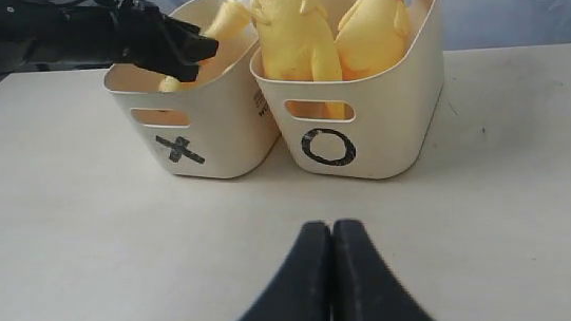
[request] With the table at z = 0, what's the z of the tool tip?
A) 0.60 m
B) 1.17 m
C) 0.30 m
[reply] C) 0.30 m
